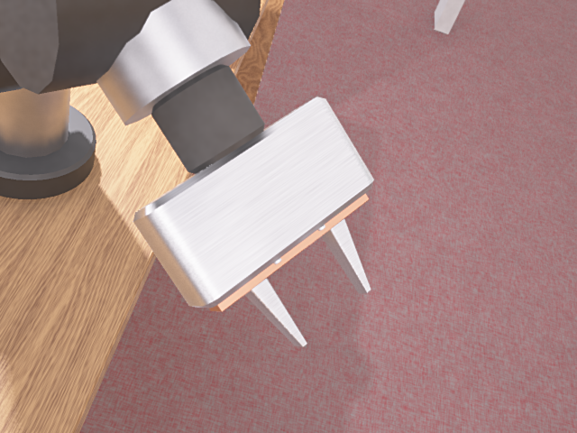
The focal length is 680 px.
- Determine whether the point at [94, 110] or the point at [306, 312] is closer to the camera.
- That would be the point at [94, 110].
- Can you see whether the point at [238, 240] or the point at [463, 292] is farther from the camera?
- The farther one is the point at [463, 292].
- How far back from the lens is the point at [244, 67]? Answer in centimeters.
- It's roughly 173.4 centimetres from the lens.
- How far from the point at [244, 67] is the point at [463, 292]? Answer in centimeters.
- roughly 82.3 centimetres
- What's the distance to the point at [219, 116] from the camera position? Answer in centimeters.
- Approximately 36.0 centimetres.
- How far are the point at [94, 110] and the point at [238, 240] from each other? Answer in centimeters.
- They're about 53.1 centimetres apart.
